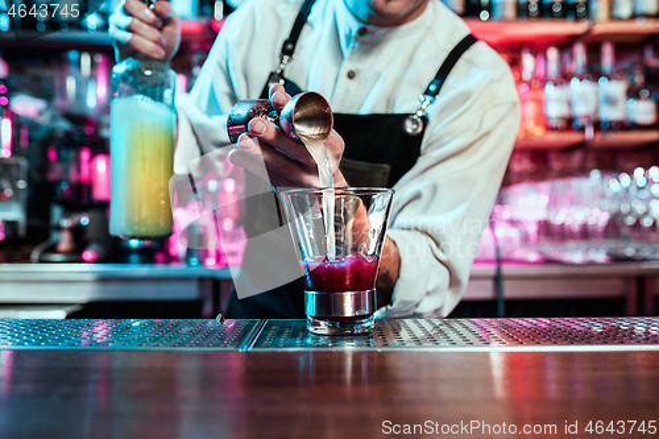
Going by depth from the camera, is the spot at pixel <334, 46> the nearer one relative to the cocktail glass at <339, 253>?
No
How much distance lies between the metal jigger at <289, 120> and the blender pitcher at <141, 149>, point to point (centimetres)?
24.8 centimetres
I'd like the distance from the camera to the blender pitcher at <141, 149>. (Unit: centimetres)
77.8 centimetres
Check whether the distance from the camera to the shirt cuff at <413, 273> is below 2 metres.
Yes
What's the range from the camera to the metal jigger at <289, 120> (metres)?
0.600 metres
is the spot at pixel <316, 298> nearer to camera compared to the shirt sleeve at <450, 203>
Yes
